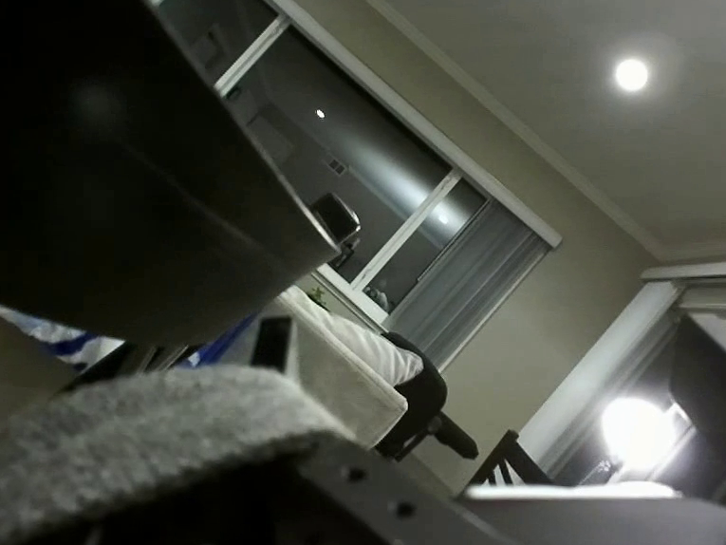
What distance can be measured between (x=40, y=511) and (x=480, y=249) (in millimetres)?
4476

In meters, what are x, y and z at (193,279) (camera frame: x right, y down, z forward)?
(-0.037, 0.002, 0.153)

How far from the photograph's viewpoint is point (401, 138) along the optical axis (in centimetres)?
464.8

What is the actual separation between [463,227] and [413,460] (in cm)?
152.5

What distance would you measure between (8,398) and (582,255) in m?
3.789

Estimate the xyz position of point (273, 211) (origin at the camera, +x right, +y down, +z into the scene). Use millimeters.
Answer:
(-19, -13, 151)

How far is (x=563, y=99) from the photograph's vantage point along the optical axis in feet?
12.935

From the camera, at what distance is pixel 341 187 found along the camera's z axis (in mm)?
4617

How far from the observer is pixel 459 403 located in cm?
433.3

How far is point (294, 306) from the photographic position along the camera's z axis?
1.285 m

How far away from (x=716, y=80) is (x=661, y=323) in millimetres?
1465

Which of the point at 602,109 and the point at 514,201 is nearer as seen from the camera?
the point at 602,109

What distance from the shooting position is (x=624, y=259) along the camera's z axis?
4.477 metres

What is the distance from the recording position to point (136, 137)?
0.103m

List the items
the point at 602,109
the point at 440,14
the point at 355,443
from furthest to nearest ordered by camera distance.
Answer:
the point at 440,14
the point at 602,109
the point at 355,443

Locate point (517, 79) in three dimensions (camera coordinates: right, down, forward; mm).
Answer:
(916, -1146, 4136)

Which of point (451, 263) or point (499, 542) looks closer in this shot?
point (499, 542)

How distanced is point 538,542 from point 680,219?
4396 mm

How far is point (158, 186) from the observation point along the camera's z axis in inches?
4.56

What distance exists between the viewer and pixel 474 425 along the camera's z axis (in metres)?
4.301

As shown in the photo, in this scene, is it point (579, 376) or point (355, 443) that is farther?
point (579, 376)

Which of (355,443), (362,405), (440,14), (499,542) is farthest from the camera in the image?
(440,14)

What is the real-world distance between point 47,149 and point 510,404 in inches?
173.80
